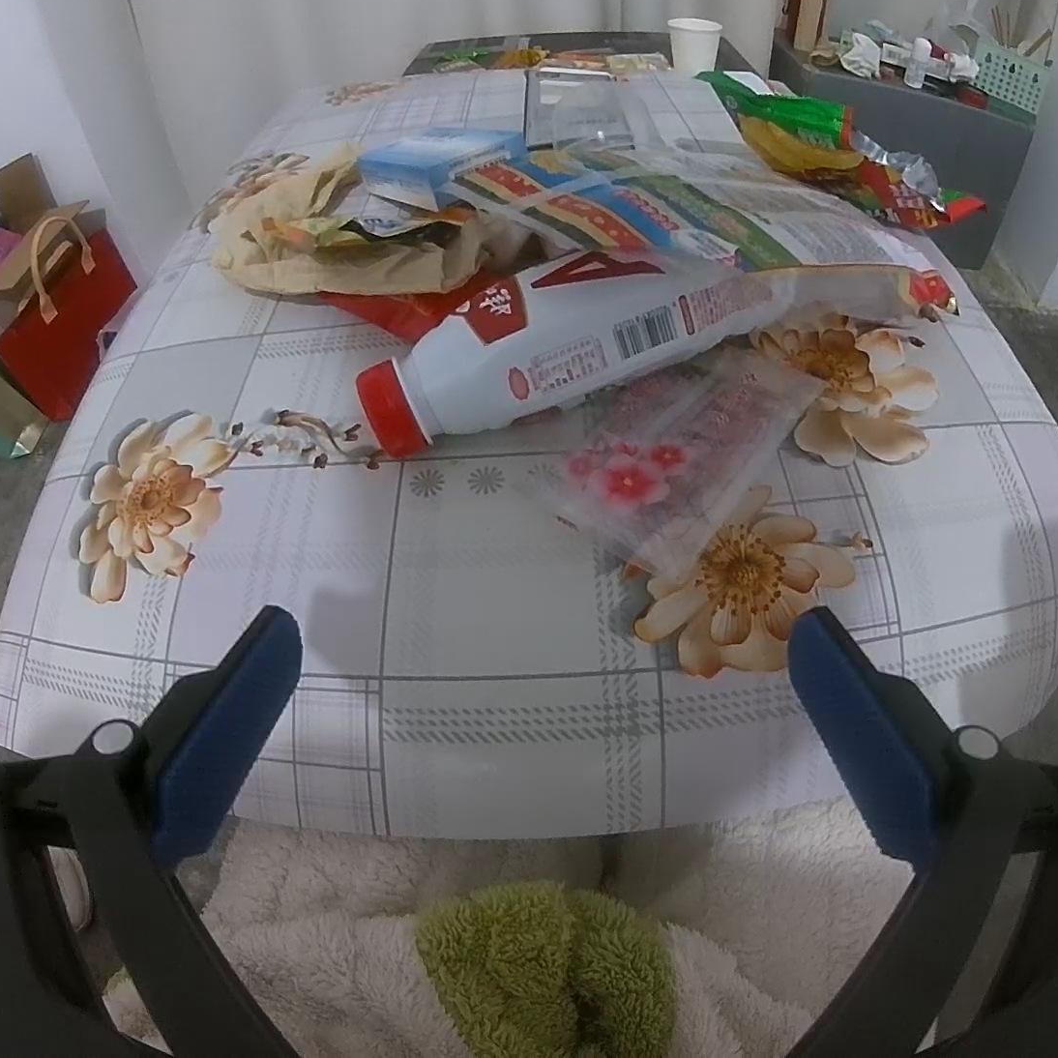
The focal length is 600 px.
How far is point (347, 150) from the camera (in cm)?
46.2
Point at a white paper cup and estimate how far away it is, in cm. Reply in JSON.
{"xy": [694, 39], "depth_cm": 61.6}
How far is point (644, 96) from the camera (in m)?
0.503
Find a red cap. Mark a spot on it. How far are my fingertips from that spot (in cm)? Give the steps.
Where the fingertips would meet: pixel (531, 607), depth ≈ 13.1 cm
Red cap: pixel (378, 388), depth ≈ 21.4 cm
Ahead = object depth − fingertip depth = 21.4 − 13.1 = 8.3 cm
Right of the fingertips ≈ -5.6 cm
Down from the fingertips ≈ -5.8 cm
Straight-line distance = √(ahead² + right² + down²) = √(8.3² + (-5.6)² + (-5.8)²) = 11.6 cm
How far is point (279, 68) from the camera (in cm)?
93.4
